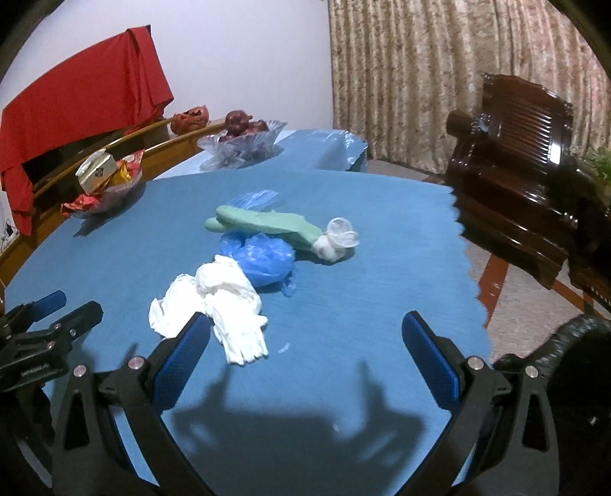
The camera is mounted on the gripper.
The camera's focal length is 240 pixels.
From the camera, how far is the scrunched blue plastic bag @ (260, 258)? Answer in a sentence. Its depth is about 21.3 cm.
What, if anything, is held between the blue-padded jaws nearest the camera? Nothing; the jaws are open and empty.
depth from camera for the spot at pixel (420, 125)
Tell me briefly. 162.3 cm from the camera.
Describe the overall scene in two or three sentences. A table with a blue covering holds a pile of white gloves, crumpled blue plastic and a pale green item, with black gripper jaws with blue pads in the foreground. Behind it are a wooden ledge with a red cloth, a clear bowl of dark red round items and another blue-covered surface. A dark wooden chair stands on the right in front of patterned curtains.
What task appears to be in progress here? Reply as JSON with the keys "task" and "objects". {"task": "probably picking up or clearing items from the table", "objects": ["white gloves", "crumpled blue plastic", "pale green item"]}
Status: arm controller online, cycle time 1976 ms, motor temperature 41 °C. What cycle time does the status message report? 1976 ms
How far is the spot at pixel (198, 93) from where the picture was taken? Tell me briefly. Approximately 126.4 cm.
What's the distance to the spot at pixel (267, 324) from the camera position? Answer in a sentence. The spot at pixel (267, 324) sits about 20.1 cm away.
